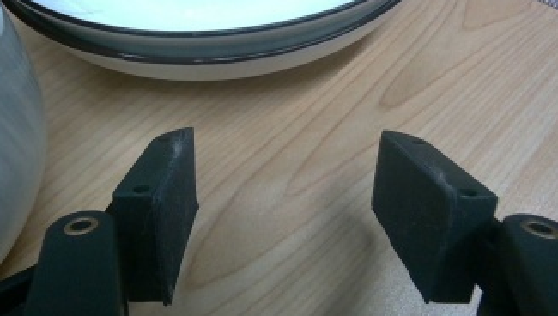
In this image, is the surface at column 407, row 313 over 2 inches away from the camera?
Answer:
Yes
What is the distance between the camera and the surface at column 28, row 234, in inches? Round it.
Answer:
4 inches
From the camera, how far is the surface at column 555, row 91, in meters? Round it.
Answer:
0.14 meters
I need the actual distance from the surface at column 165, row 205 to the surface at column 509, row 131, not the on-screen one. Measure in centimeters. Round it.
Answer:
12 centimeters
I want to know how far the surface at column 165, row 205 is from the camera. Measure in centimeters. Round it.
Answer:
7 centimeters
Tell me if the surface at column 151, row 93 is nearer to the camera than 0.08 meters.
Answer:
No
